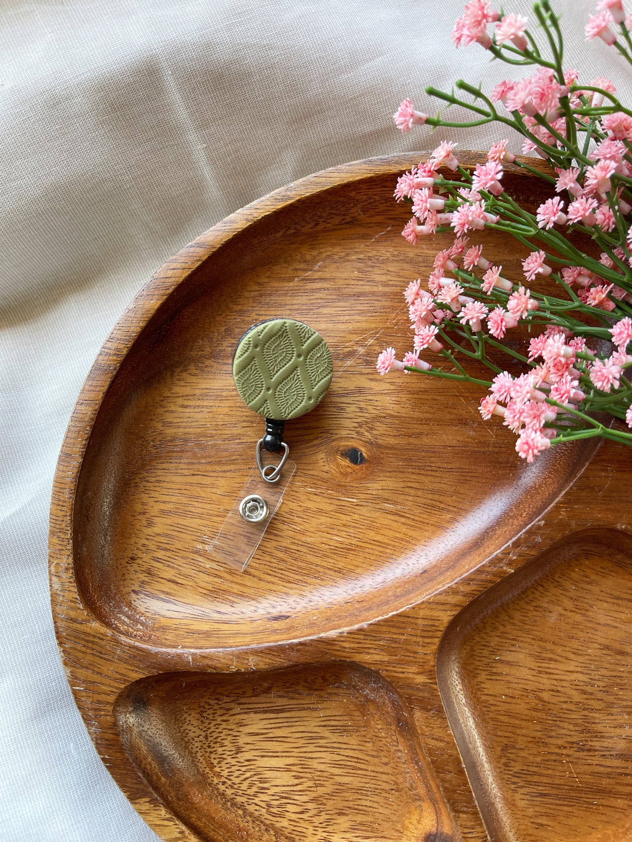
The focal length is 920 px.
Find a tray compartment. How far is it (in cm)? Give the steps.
Location: (350, 450)
Edge pixels: (102, 619), (519, 181)
Size in the image = sqrt((519 - 102)^2 + (619 - 181)^2) = 605 px
True size: about 21.3 cm
Distance from the camera = focal length * true size / size in the image = 920 * 21.3 / 605 = 32.4 cm
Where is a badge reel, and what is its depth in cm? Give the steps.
Location: (278, 397)
Edge pixels: (239, 569), (293, 320)
Size in the image = sqrt((293 - 239)^2 + (569 - 320)^2) = 255 px
True size: about 8.7 cm
Distance from the camera = focal length * true size / size in the image = 920 * 8.7 / 255 = 31.4 cm
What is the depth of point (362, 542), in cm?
32.4
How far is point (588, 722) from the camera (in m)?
0.317
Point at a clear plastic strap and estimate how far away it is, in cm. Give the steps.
Location: (253, 528)
Edge pixels: (224, 562), (287, 460)
Size in the image = sqrt((287 - 224)^2 + (562 - 460)^2) = 120 px
True size: about 4.2 cm
Distance from the camera = focal length * true size / size in the image = 920 * 4.2 / 120 = 32.2 cm
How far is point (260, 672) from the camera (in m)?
0.318
